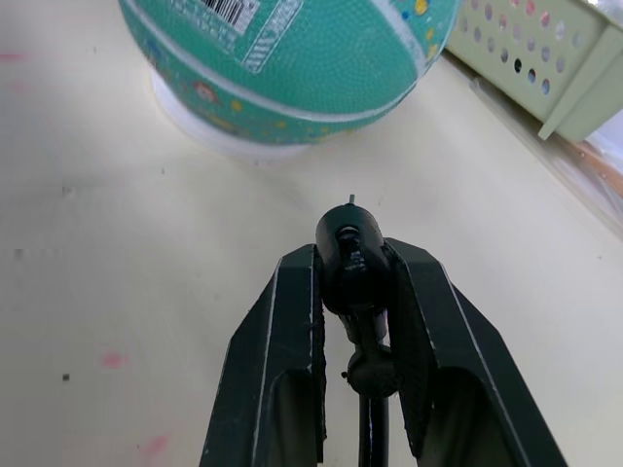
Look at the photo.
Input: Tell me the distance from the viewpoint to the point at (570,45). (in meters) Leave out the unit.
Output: 0.362
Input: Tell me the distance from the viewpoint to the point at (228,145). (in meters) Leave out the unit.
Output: 0.223
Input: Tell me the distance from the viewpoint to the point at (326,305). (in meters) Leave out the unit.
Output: 0.088
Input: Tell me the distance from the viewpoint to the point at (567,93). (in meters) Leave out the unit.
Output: 0.378
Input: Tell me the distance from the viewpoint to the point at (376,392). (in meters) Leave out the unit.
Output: 0.093
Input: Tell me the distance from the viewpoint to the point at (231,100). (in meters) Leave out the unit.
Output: 0.170
